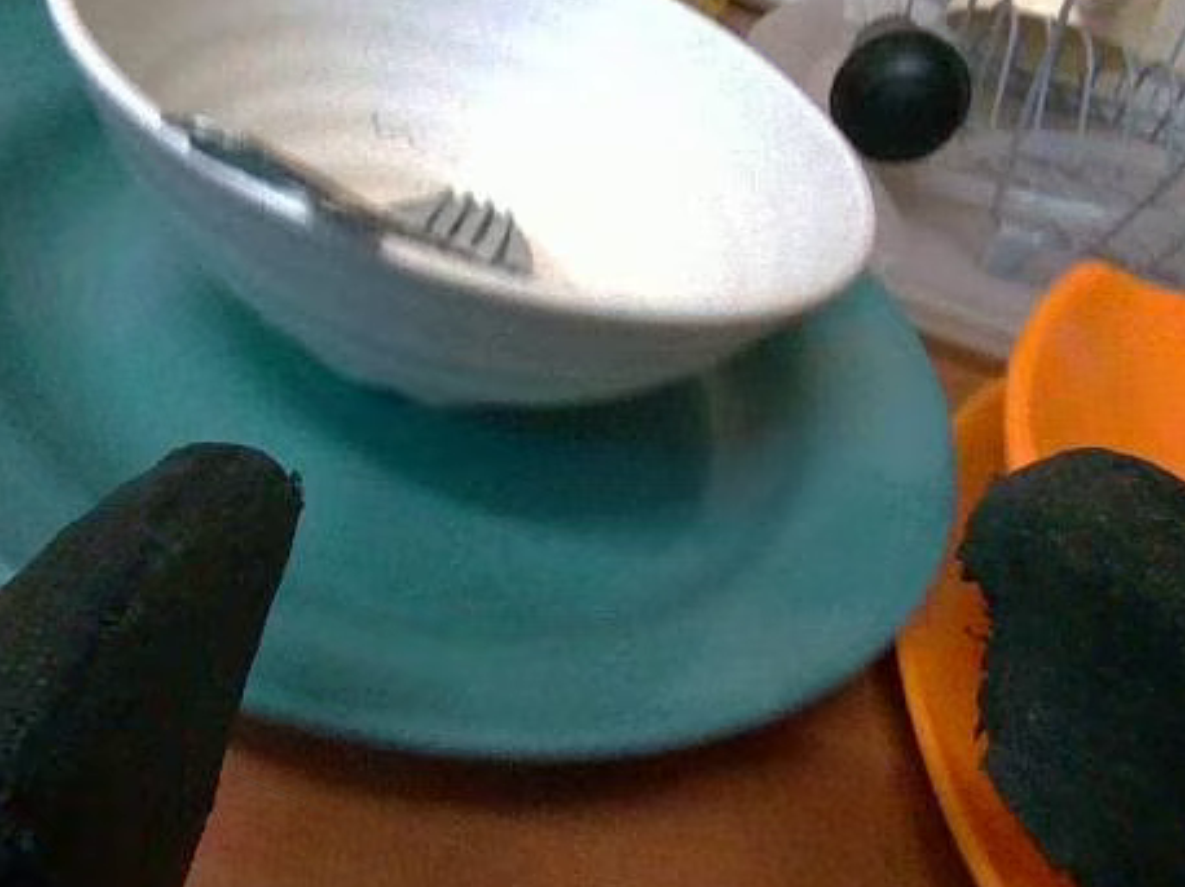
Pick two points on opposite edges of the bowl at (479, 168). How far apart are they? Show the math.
Physical span ≈ 13.1 cm
Endpoints: (50, 6), (827, 300)
Apparent span = √((827 − 50)² + (300 − 6)²) = 831 px
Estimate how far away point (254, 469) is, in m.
0.094
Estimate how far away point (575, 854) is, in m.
0.162
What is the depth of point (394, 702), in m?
0.139
